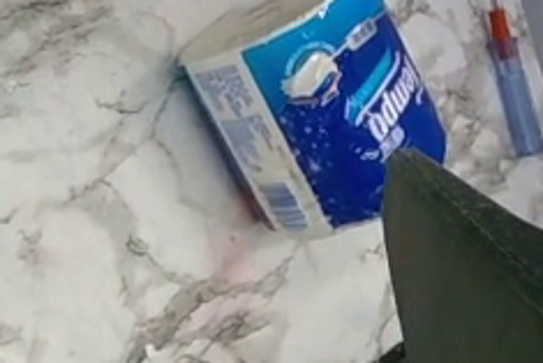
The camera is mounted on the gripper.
Prompt: As the camera sees it, on which side, left or right, is the small screwdriver at (509, 70) free to be touched without a sideways swipe also catching the blue-and-white pack at (310, 86)?
Response: right

Prompt: As the camera sees it, on which side, left or right, is the small screwdriver at (509, 70) free to be touched without a sideways swipe also catching the blue-and-white pack at (310, 86)?
Response: right

Prompt: Which of the blue-and-white pack at (310, 86) or the small screwdriver at (509, 70) could the wrist camera touch with a shorter straight move?
Response: the blue-and-white pack

